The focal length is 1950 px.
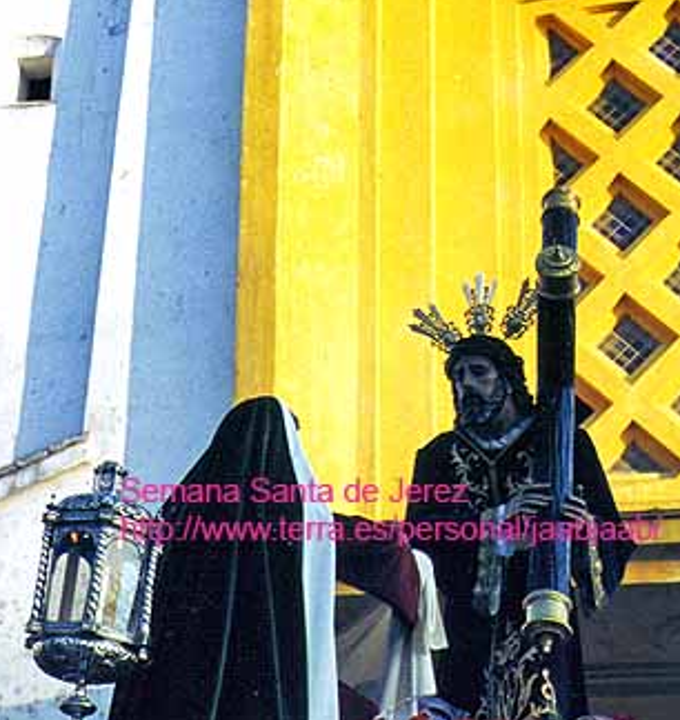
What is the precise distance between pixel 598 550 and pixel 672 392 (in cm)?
265

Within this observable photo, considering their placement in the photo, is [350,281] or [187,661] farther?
[350,281]

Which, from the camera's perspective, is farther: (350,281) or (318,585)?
(350,281)

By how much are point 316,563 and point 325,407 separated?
105 inches

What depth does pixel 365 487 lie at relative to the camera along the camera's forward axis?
8722 mm

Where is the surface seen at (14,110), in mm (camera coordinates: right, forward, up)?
(-1685, 10269, 1293)

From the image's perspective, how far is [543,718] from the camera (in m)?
6.08

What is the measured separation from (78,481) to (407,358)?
1667 mm

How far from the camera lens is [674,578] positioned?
25.6ft

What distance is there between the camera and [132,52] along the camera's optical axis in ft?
32.6

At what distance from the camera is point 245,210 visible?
912cm

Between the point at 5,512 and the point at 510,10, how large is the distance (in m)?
3.83

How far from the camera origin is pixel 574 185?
9682mm

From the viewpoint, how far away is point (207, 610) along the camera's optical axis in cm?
608

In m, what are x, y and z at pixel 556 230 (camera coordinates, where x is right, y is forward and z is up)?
(0.73, 6.62, 0.44)

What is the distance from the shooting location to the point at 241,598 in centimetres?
608

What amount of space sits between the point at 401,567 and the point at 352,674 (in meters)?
1.21

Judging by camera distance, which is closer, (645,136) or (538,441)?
(538,441)

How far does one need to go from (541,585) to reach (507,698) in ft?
1.26

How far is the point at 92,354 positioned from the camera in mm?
9208

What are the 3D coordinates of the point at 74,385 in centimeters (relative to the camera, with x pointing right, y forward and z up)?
(-126, 932, -12)
